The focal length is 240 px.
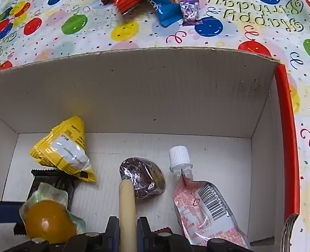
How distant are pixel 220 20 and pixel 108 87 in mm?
214

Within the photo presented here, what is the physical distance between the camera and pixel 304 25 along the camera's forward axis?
0.950 feet

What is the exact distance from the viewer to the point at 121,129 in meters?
0.244

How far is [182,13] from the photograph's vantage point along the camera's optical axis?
324 mm

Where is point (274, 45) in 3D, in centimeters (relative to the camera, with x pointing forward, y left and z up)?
(28.0, -15.6, 10.9)

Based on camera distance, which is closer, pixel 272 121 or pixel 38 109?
pixel 272 121

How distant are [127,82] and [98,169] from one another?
0.099m

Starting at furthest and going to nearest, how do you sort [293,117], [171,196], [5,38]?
[5,38] → [171,196] → [293,117]

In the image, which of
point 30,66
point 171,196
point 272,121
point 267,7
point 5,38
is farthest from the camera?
point 5,38

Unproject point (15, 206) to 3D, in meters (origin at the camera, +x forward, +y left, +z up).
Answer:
(0.162, 0.109, -0.061)

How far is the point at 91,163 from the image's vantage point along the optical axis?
24.1 centimetres

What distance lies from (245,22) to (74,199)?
1.025ft

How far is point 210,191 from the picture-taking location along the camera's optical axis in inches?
5.87

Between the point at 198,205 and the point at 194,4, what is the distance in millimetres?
276

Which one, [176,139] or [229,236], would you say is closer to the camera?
[229,236]

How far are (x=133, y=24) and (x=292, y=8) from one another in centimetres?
25.0

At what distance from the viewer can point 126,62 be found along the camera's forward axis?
0.543ft

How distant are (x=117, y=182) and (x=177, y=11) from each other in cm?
24.4

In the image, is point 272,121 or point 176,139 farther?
point 176,139

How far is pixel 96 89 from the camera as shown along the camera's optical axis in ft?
0.636

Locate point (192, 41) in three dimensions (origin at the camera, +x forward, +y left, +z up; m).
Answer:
(0.299, -0.049, 0.109)

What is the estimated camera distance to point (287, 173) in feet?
0.364

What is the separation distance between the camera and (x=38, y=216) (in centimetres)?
15.3
